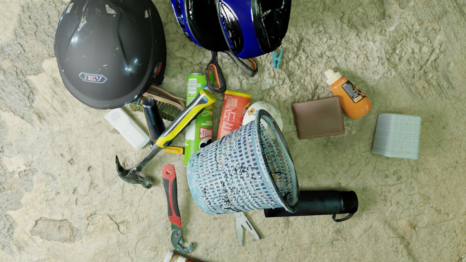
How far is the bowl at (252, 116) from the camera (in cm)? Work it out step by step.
Opposite edges: (242, 121), (282, 121)
Real size across the view ≈ 10.1 cm
Size in pixels = 282 − 242 = 40 px
Focal length ≈ 330 px
Distance from the camera = focal length × real size ÷ size in pixels = 330 × 10.1 ÷ 40 = 83.3 cm
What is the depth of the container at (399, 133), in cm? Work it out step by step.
Opposite edges: (374, 133), (419, 137)
Real size across the view ≈ 11.9 cm
Size in pixels = √((419 − 374)² + (137 − 133)²) = 45 px
Distance from the camera = focal length × real size ÷ size in pixels = 330 × 11.9 ÷ 45 = 87.3 cm
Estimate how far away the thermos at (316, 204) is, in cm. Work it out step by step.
Opposite edges: (264, 209), (354, 213)
Real size across the view ≈ 24.3 cm
Size in pixels = √((354 − 264)² + (213 − 209)²) = 90 px
Distance from the camera = focal length × real size ÷ size in pixels = 330 × 24.3 ÷ 90 = 89.1 cm
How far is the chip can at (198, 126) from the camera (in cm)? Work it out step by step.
Opposite edges: (189, 73), (186, 166)
Real size across the view ≈ 23.5 cm
Size in pixels = √((189 − 186)² + (166 − 73)²) = 93 px
Distance from the camera = focal length × real size ÷ size in pixels = 330 × 23.5 ÷ 93 = 83.4 cm
